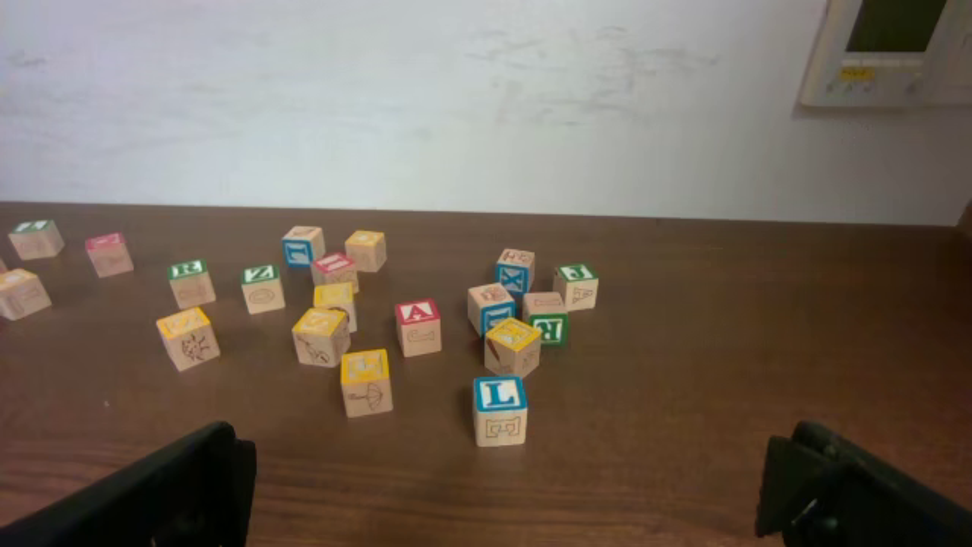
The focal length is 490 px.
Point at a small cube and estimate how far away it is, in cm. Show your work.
Location: (187, 333)
Opposite edges: (179, 313), (199, 364)
Apparent size = sqrt((199 - 179)^2 + (364 - 313)^2) = 55 px
Physical size: about 4.1 cm
Distance from the camera = focal length * physical size / apparent size = 490 * 4.1 / 55 = 36.5 cm
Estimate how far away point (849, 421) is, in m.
0.33
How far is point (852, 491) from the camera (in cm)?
6.9
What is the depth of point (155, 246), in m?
0.54
